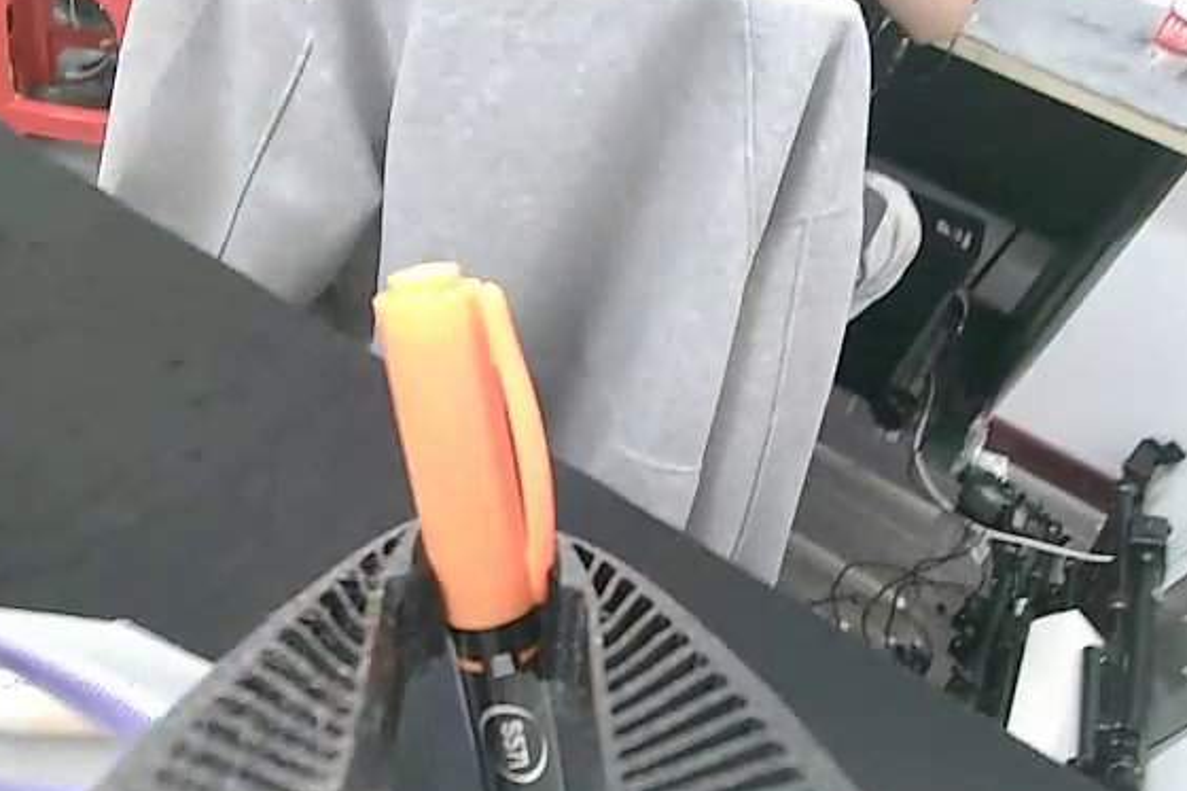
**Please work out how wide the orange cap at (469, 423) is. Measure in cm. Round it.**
2 cm

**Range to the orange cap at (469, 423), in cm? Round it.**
12 cm

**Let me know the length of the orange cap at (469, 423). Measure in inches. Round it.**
2 in

